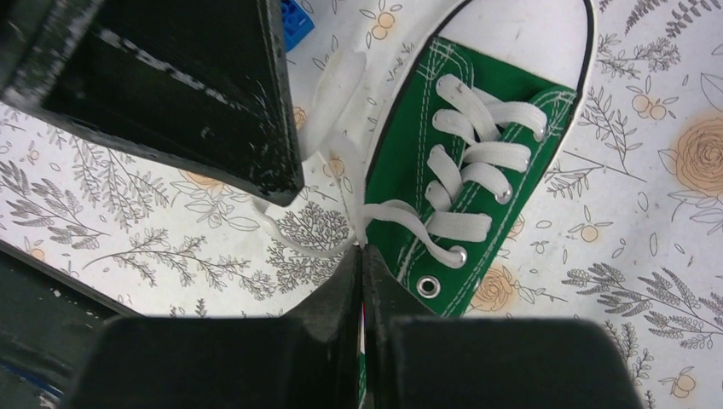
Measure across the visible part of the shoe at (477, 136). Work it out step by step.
True size ≈ 8.2 cm
Endpoints: (398, 90), (542, 174)
Apparent size = sqrt((542 - 398)^2 + (174 - 90)^2) = 167 px
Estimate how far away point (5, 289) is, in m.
0.246
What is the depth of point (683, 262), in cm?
20.4
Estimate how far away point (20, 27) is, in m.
0.068
